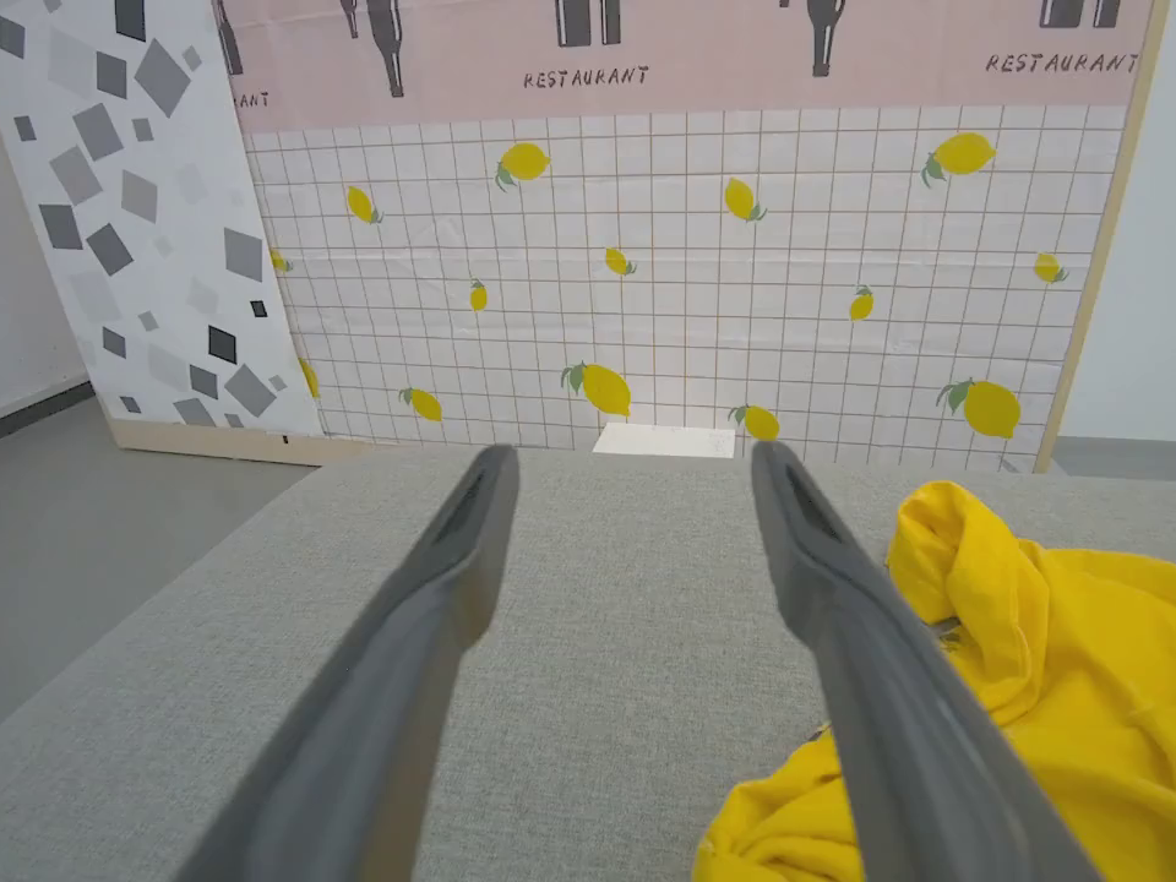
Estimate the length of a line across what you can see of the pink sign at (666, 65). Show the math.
True size: about 121.9 cm
Endpoints: (228, 65), (1136, 65)
Size in pixels = 1136 - 228 = 908 px
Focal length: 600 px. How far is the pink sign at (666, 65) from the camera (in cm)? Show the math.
Distance from the camera = focal length * true size / size in pixels = 600 * 121.9 / 908 = 80.6 cm
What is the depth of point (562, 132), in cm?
83.0
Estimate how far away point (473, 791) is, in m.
0.229
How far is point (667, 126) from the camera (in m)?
0.802
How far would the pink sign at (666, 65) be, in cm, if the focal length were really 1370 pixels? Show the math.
Distance from the camera = focal length * true size / size in pixels = 1370 * 121.9 / 908 = 183.9 cm
